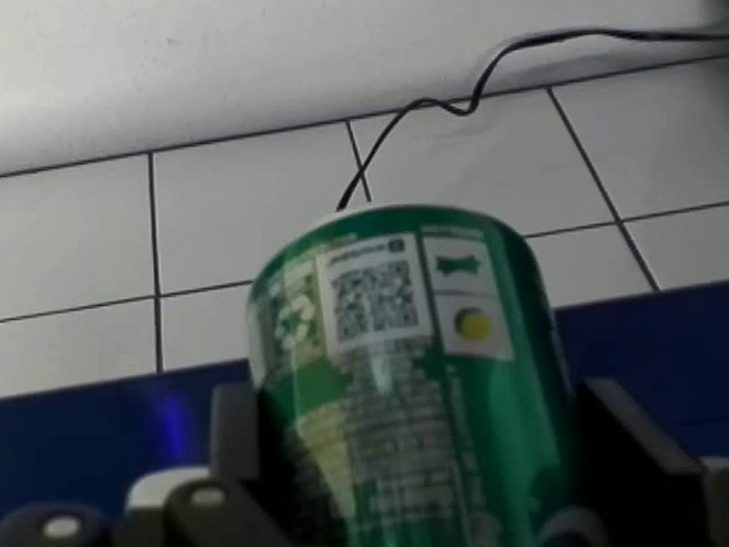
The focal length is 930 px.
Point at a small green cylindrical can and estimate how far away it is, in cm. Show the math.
Position in the image: (408, 361)
Edges: (275, 479), (571, 396)
Span in pixels = √((571 − 275)² + (479 − 396)²) = 307 px
Actual span ≈ 4.9 cm
Distance = focal length × actual span / span in pixels = 930 × 4.9 / 307 = 14.8 cm
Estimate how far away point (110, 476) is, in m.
0.28
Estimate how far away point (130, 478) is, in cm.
28.0
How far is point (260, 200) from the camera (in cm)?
87.8
